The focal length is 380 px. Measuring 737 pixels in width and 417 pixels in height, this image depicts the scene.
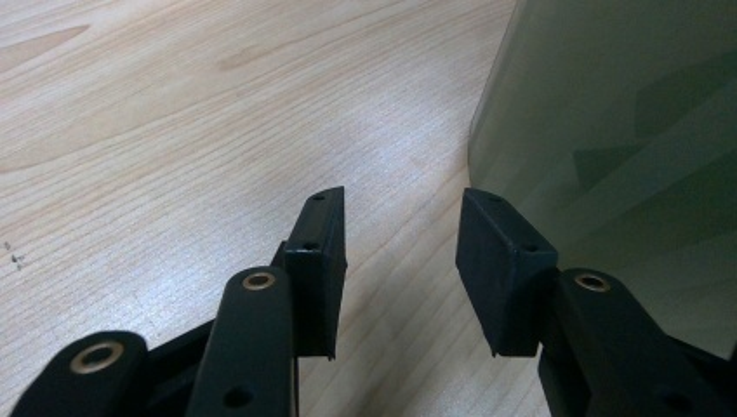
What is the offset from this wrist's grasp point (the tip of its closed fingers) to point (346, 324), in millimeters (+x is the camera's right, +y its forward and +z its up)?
(-17, 10, -30)

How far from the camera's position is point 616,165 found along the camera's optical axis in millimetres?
86

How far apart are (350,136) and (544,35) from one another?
0.081 meters

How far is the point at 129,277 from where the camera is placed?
124 millimetres

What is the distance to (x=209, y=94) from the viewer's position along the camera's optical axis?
156mm

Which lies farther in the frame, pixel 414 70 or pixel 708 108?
pixel 414 70

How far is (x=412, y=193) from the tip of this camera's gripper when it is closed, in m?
0.036

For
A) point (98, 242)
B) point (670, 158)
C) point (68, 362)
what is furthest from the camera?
point (98, 242)

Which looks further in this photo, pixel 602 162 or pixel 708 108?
pixel 602 162

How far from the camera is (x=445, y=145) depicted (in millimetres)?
156

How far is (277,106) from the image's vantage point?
0.157m

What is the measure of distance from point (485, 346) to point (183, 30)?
0.182 meters

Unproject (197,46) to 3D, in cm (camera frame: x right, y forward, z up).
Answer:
(-7.6, 16.7, 7.2)

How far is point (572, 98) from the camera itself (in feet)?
0.291

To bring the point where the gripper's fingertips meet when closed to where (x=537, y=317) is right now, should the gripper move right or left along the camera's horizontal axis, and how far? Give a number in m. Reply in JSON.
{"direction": "right", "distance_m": 0.025}

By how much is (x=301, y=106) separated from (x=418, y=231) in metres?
0.071

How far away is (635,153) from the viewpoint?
81mm

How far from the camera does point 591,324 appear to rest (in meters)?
0.059

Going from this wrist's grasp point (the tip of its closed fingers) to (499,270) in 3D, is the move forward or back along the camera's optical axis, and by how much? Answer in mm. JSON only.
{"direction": "back", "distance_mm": 36}

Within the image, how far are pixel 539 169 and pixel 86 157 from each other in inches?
6.12

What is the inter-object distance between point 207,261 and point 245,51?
0.097 metres

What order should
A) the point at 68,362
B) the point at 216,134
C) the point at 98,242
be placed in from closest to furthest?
1. the point at 68,362
2. the point at 98,242
3. the point at 216,134

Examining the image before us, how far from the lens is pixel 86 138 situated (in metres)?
0.143

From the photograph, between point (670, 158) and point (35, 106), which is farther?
point (35, 106)

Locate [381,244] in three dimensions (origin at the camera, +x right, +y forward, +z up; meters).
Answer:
(0.005, 0.136, -0.013)

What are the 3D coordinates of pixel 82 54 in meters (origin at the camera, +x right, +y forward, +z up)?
(-0.122, 0.159, 0.066)

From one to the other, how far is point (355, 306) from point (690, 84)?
102 mm
